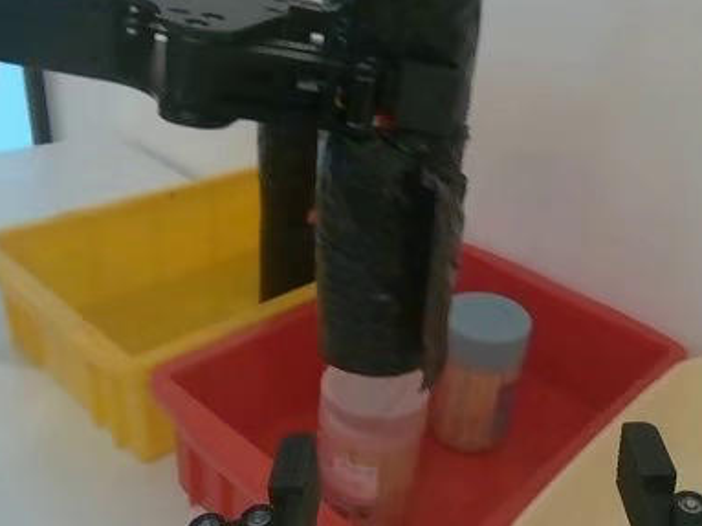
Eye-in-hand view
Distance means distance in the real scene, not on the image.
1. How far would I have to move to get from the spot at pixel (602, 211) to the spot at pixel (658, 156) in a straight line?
0.050 meters
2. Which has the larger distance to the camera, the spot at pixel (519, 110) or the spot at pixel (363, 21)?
The spot at pixel (519, 110)
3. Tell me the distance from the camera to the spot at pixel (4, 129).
1.036 meters
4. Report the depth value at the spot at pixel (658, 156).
0.397 meters
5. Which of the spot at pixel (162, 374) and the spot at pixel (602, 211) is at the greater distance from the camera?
The spot at pixel (602, 211)
